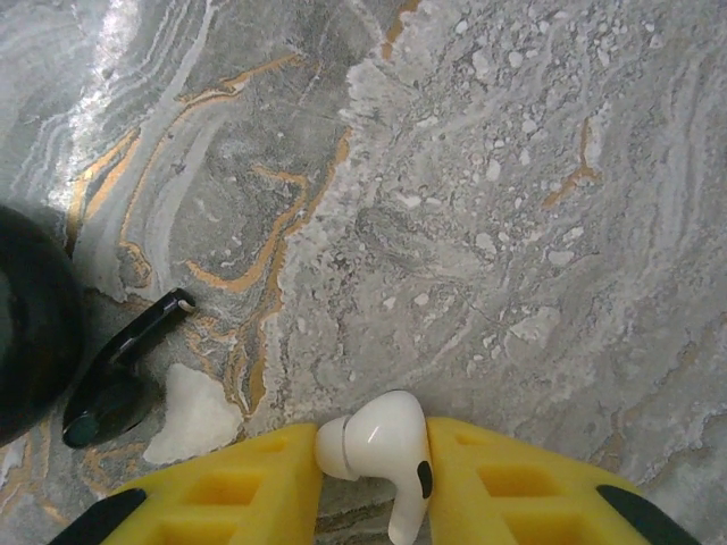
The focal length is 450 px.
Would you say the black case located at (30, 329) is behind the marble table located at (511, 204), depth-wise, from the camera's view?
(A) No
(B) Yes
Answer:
(A) No
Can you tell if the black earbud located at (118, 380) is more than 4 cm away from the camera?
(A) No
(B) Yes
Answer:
(B) Yes
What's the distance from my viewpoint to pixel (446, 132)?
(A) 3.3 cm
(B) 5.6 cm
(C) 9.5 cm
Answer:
(C) 9.5 cm
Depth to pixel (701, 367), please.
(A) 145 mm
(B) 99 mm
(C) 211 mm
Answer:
(B) 99 mm
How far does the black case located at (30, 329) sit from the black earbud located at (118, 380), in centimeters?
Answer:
1.7 cm.
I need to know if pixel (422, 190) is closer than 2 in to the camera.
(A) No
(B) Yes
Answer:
(A) No
